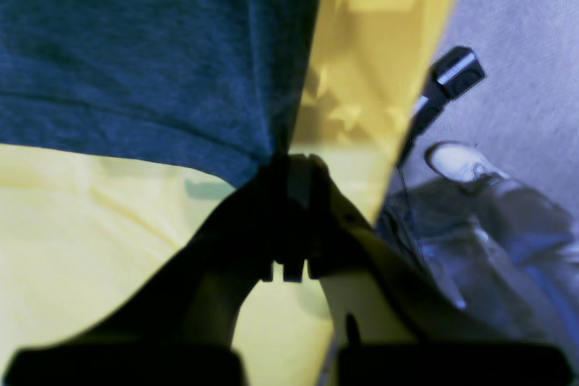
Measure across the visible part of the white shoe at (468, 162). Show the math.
Physical size: about 12.4 cm
Opposite edges: (455, 183), (476, 150)
Apparent size = sqrt((476 - 455)^2 + (183 - 150)^2) = 39 px
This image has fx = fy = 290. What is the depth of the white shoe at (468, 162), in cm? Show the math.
Depth = focal length * physical size / apparent size = 290 * 12.4 / 39 = 92.2 cm
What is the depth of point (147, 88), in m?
0.13
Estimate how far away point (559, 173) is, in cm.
102.6
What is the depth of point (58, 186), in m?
0.17
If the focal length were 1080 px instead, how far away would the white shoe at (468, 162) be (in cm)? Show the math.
Depth = focal length * physical size / apparent size = 1080 * 12.4 / 39 = 343.4 cm
